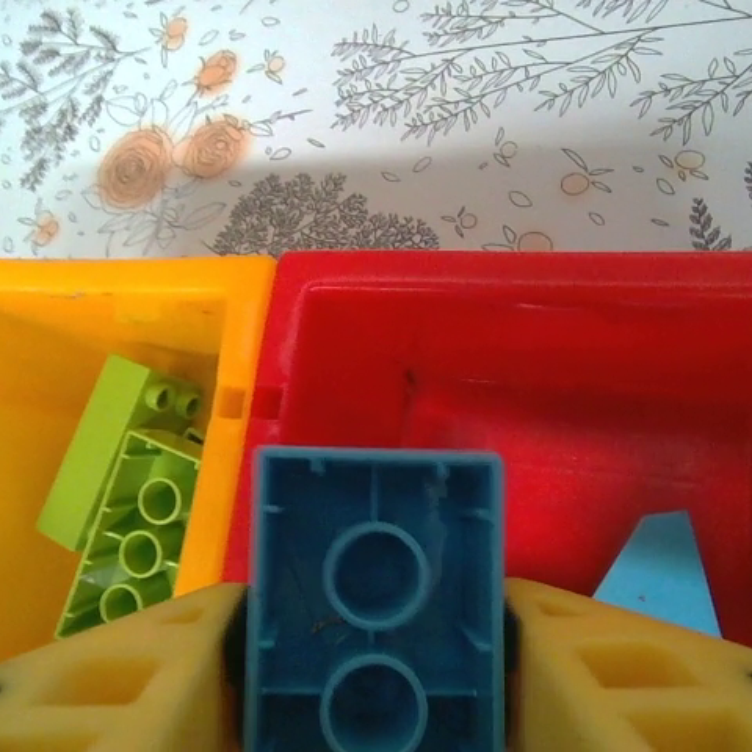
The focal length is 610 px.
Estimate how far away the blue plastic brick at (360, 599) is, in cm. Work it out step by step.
Actual span ≈ 3.2 cm
Edges: (251, 599), (502, 599)
Span in the image = 502 - 251 = 251 px
Depth = focal length * actual span / span in the image = 610 * 3.2 / 251 = 7.8 cm
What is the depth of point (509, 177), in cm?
20.7
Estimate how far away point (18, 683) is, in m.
0.062
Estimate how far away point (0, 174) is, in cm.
30.2
